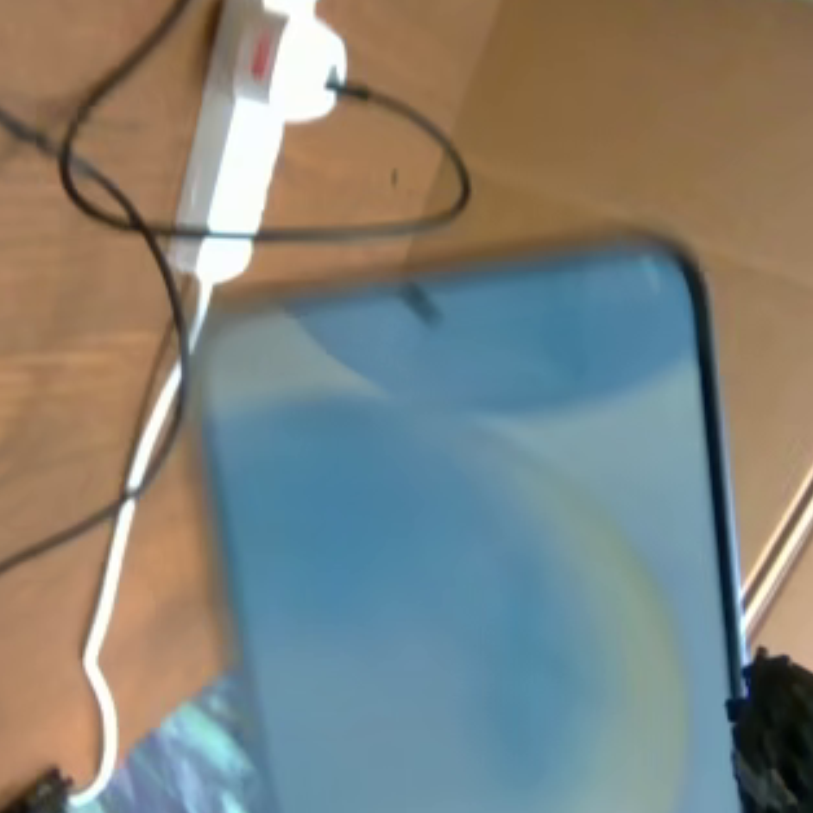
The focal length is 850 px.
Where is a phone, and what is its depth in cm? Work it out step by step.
Location: (459, 420)
Edges: (231, 607), (735, 547)
Size in the image = sqrt((735 - 231)^2 + (607 - 547)^2) = 508 px
Actual size ≈ 7.4 cm
Depth = focal length * actual size / size in the image = 850 * 7.4 / 508 = 12.4 cm
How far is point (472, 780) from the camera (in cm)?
13.0
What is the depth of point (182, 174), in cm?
46.6
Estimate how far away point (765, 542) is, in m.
0.775
